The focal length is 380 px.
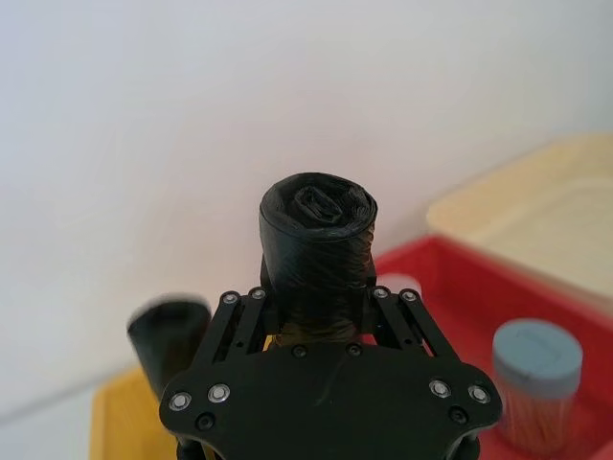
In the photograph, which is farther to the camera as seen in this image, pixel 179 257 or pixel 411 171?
pixel 411 171

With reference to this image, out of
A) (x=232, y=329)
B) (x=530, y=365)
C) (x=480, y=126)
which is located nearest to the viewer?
(x=232, y=329)

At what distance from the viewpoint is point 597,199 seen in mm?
526

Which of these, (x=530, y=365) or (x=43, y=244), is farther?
(x=43, y=244)

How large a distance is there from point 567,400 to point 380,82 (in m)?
0.32

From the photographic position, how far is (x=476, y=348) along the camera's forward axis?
345 mm

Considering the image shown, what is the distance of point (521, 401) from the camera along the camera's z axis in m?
0.24

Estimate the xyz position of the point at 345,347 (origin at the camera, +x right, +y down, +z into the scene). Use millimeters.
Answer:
(13, 37, 119)

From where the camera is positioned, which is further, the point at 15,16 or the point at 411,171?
the point at 411,171

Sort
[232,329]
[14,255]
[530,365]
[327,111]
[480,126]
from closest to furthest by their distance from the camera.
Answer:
[232,329] → [530,365] → [14,255] → [327,111] → [480,126]

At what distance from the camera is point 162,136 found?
1.092ft

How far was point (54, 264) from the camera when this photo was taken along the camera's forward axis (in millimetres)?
333

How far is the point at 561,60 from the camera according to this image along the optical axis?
1.619 ft

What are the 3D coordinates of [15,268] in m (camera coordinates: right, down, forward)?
(-0.249, 0.032, 0.321)

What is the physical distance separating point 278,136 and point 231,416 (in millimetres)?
315

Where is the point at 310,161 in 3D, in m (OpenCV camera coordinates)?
(0.006, -0.075, 0.404)

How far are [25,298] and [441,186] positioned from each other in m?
0.47

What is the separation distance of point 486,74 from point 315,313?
431 mm

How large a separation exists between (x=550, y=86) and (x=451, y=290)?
32.5 cm

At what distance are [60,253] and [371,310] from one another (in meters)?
0.30

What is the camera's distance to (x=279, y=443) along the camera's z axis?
9.0 cm

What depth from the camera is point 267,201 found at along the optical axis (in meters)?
0.14

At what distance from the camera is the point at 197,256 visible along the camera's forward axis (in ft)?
1.27
